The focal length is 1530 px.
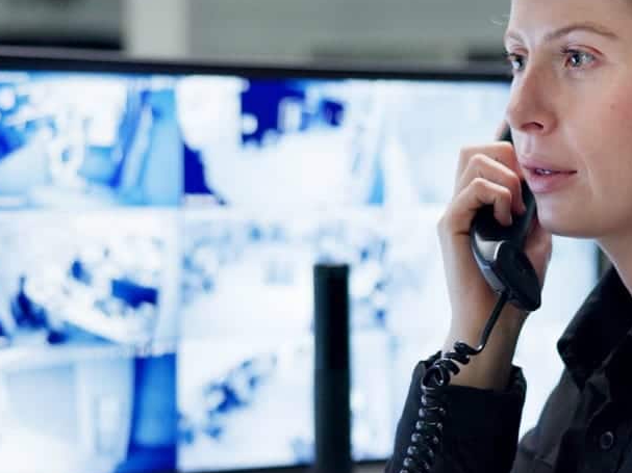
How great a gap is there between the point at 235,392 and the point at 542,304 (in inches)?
15.0

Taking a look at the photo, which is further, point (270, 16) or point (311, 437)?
point (270, 16)

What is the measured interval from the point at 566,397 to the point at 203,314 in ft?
1.65

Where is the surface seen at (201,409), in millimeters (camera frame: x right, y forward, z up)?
(-130, 1774, -198)

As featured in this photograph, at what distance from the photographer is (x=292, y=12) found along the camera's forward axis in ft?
23.5

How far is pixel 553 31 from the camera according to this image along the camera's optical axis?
1.23 metres

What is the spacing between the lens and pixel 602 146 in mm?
1207

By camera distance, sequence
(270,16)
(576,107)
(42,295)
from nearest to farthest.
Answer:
(576,107), (42,295), (270,16)

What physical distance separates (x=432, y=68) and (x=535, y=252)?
0.42 m

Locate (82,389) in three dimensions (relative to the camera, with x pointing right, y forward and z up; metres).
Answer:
(-0.25, 1.72, -0.17)

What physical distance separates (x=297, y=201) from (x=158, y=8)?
157cm

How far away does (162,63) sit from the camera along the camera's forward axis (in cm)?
174

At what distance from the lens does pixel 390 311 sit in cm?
182

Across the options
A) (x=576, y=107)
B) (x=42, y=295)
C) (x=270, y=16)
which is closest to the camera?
(x=576, y=107)

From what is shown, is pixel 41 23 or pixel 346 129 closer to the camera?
pixel 346 129

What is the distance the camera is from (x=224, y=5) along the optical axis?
7278 mm

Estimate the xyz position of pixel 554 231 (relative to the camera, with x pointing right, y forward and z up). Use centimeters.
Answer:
(20, 128, 0)

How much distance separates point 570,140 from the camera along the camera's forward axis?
4.05 feet

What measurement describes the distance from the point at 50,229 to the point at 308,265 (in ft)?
0.96

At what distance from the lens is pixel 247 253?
1.78 metres

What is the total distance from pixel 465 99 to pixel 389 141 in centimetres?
11

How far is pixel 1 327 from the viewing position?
1697 mm

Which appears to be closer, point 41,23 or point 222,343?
point 222,343
